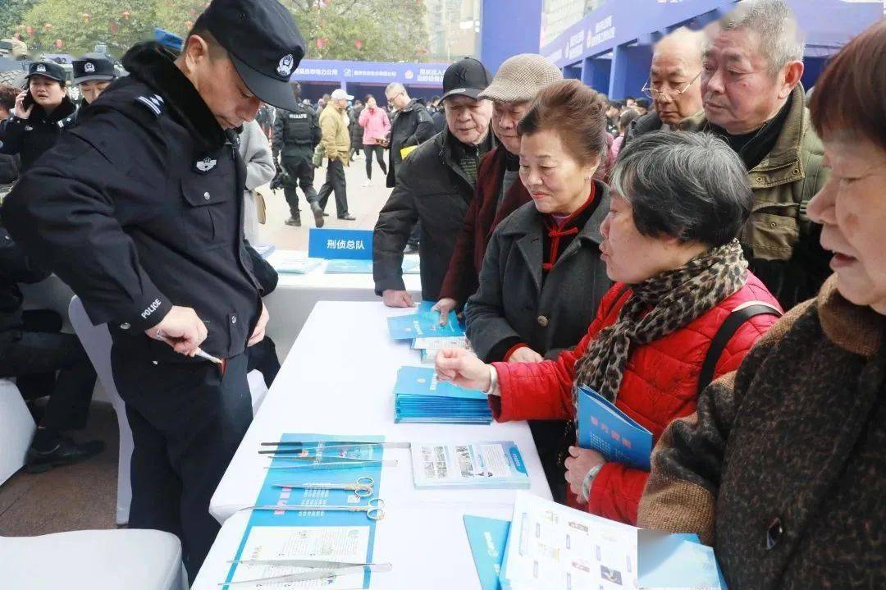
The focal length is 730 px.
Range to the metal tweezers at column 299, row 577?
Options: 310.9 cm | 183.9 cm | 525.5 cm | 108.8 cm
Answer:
108.8 cm
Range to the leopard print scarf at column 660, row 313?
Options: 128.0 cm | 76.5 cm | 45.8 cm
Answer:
128.0 cm
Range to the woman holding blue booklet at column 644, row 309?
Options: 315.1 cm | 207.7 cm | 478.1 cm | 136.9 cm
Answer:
136.9 cm
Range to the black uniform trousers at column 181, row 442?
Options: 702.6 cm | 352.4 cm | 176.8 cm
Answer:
176.8 cm
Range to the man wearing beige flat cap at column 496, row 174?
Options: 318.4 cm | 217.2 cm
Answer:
217.2 cm
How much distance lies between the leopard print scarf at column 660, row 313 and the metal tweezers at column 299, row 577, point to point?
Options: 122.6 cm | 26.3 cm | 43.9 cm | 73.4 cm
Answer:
73.4 cm
